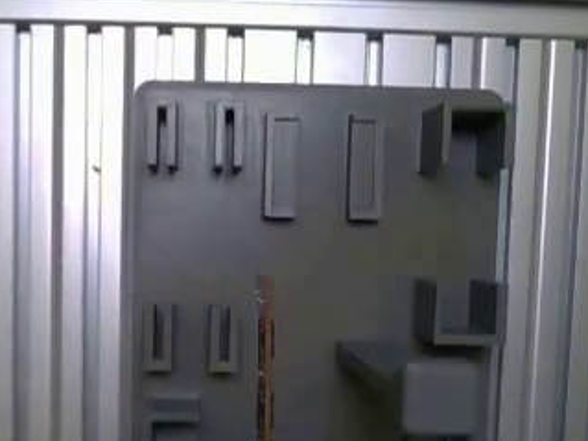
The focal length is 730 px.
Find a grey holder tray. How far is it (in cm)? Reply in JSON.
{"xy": [354, 194], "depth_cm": 40.1}
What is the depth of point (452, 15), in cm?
41.0
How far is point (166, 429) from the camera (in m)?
0.406
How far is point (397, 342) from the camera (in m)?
0.415
